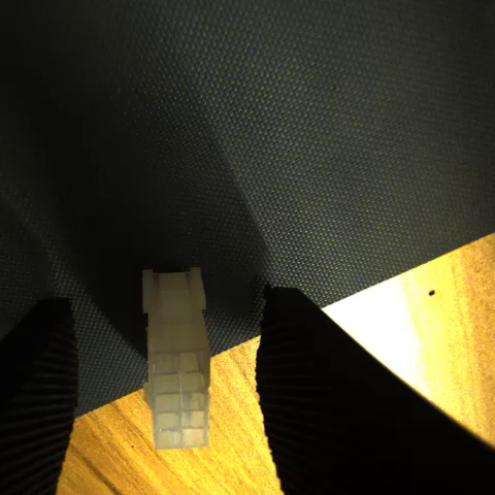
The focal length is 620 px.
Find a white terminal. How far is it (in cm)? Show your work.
Pixel: (168, 353)
Opposite edges: (175, 274), (178, 447)
Size in pixels = √((178 - 175)² + (447 - 274)²) = 173 px
Real size ≈ 3.3 cm
Distance = focal length × real size / size in pixels = 620 × 3.3 / 173 = 11.8 cm
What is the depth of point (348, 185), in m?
0.12
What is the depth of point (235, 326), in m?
0.14
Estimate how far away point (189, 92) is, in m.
0.11
